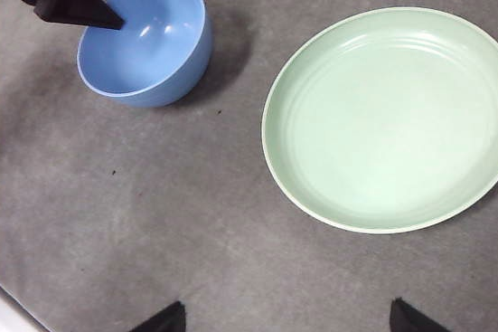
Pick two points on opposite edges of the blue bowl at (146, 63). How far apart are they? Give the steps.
True size ≈ 12.9 cm
Edge pixels: (78, 53), (211, 53)
Size in pixels = 211 - 78 = 133 px
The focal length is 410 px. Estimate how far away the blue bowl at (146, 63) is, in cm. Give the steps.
Depth = focal length * true size / size in pixels = 410 * 12.9 / 133 = 39.8 cm
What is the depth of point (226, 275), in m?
0.341
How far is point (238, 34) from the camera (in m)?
0.422
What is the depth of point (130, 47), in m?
0.431
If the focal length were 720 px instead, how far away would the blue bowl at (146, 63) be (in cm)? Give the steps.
Depth = focal length * true size / size in pixels = 720 * 12.9 / 133 = 69.8 cm
